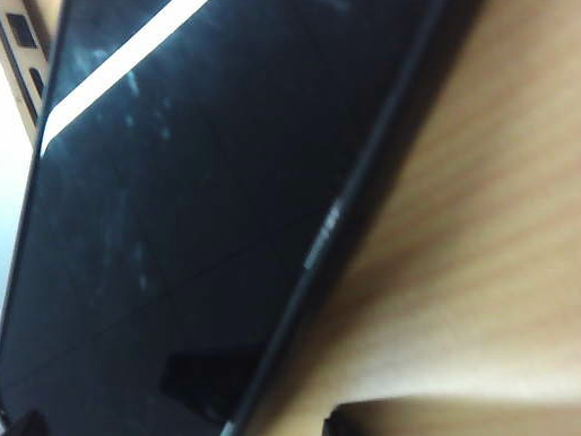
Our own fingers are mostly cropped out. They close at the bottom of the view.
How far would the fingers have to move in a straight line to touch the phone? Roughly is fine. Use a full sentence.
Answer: The distance from the fingertips to the phone is 6cm.
